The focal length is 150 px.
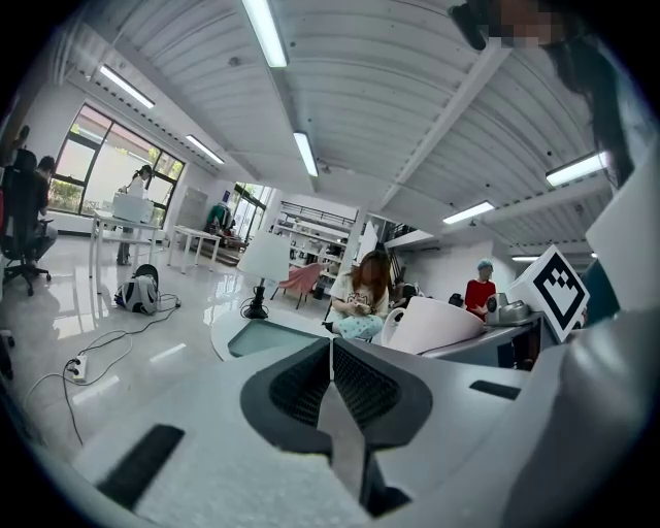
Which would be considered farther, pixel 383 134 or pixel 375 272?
pixel 383 134

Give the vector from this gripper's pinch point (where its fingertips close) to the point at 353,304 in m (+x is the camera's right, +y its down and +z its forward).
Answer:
(0.164, 0.256, 1.030)

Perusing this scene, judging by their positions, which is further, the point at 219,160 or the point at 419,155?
the point at 219,160

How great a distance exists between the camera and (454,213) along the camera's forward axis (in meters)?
2.417

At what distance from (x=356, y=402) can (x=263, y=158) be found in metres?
4.287

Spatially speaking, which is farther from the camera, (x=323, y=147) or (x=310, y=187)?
(x=310, y=187)

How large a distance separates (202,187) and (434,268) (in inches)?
323.39

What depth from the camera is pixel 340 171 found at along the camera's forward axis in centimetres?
302.2

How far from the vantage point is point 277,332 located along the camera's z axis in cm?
55.7

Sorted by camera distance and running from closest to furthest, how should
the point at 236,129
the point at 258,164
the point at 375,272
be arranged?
the point at 375,272, the point at 236,129, the point at 258,164

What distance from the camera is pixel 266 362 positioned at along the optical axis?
0.235ft

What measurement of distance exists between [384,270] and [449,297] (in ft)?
15.638

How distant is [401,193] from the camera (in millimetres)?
3101

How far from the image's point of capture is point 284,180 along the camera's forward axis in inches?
161.18

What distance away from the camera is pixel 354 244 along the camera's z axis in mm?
4016

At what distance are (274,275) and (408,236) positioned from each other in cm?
573.2

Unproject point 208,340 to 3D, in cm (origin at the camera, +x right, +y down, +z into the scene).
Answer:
(-109.6, 70.1, 111.8)

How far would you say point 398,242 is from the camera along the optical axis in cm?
556.9

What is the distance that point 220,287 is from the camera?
2.287 meters

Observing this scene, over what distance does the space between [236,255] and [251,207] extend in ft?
5.920

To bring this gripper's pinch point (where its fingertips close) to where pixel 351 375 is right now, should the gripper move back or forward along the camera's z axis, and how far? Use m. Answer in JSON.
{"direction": "back", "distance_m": 0.028}

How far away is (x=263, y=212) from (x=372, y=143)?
4044 mm

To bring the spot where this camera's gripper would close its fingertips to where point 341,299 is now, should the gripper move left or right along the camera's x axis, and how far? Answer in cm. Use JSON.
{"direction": "right", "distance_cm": 8.5}

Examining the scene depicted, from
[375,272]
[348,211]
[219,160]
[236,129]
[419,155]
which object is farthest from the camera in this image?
[348,211]

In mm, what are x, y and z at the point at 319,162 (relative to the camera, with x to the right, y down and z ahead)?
(-220, -2016, 2793)

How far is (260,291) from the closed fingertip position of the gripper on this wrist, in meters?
0.592

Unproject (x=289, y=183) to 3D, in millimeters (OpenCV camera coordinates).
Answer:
(-1165, -2294, 4090)
